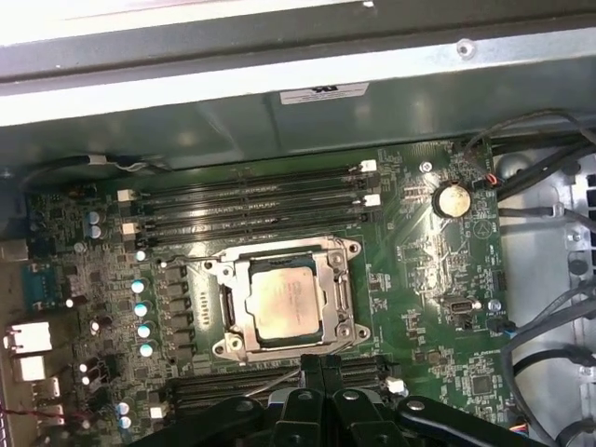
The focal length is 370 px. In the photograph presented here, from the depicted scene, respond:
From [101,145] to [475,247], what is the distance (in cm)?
22.4

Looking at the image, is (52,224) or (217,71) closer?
(217,71)

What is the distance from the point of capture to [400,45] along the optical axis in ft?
0.29

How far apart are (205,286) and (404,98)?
16.5 centimetres

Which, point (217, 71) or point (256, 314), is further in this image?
point (256, 314)

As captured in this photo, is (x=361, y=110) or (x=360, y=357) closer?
(x=361, y=110)

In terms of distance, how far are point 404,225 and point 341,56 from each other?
166 millimetres

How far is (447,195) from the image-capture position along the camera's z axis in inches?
9.10

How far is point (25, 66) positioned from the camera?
0.285 feet

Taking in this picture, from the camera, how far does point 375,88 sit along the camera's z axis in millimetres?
128

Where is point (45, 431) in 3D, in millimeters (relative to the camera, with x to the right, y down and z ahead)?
(-157, 128, 229)

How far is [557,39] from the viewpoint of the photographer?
0.09 meters

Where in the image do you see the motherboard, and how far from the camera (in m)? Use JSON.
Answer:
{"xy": [438, 270], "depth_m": 0.239}

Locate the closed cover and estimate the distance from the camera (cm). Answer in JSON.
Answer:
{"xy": [348, 291], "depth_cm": 23.4}

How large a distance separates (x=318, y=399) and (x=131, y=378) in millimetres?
180

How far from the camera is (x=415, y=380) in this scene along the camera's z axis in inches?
9.49

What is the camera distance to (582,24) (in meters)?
0.09

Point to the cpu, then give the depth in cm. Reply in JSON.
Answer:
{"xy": [291, 303], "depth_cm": 23.1}

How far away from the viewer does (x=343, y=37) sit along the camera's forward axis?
0.286ft

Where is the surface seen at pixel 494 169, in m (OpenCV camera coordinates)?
(0.136, -0.040, 0.252)
